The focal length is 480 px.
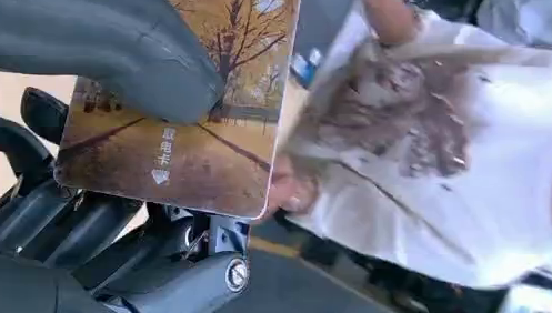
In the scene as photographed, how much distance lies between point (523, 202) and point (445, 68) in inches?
8.30

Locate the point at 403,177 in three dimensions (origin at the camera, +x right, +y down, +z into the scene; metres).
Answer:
(0.176, 0.029, 0.706)

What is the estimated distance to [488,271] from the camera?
672mm

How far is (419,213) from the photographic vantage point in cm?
69.5

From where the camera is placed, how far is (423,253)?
69.4 cm

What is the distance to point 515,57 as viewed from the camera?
2.425 feet

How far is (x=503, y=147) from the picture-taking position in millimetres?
685

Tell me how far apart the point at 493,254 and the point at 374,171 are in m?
0.18

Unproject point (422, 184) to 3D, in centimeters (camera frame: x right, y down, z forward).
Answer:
(19.8, 4.0, 69.7)

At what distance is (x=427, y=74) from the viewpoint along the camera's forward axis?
731 mm

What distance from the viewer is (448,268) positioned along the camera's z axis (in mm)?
687

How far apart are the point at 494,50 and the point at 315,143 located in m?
0.29

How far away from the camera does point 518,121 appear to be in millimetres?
688

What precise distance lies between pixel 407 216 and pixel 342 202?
0.309 feet

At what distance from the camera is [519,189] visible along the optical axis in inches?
26.67

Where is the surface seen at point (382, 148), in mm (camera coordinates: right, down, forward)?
(149, -12, 717)
